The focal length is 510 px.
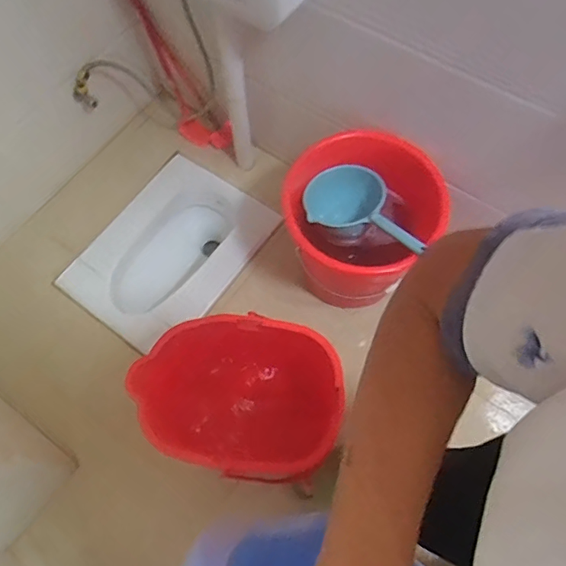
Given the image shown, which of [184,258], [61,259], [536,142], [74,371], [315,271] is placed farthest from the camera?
[184,258]

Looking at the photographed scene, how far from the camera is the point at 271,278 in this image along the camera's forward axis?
4.564 ft

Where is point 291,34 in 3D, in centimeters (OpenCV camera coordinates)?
(2.0, -55.9, 114.3)

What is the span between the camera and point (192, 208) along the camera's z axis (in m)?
1.621

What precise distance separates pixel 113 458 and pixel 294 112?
3.315 feet

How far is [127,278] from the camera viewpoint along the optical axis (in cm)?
156.0

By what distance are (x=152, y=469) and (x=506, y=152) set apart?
3.668ft

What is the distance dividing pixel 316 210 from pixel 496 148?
1.381 ft

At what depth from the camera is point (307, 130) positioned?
141.3 cm

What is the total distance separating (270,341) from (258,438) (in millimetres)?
236

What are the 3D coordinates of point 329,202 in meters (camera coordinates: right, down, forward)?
(0.114, -0.195, 1.232)

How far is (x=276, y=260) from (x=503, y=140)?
0.616 m

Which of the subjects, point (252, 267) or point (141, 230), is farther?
point (141, 230)

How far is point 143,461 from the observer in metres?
1.273

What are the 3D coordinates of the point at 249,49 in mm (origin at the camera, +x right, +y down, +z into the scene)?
(-80, -562, 1220)

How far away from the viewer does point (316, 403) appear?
1.263 metres

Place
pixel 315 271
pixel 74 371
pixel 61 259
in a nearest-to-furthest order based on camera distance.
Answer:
pixel 315 271
pixel 74 371
pixel 61 259

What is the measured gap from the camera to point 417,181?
1211mm

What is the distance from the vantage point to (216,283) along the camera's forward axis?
1421 mm

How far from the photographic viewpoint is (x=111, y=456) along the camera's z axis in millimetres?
1260

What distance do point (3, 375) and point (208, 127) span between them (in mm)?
931

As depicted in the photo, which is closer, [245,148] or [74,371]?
[74,371]

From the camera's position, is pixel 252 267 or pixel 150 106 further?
pixel 150 106
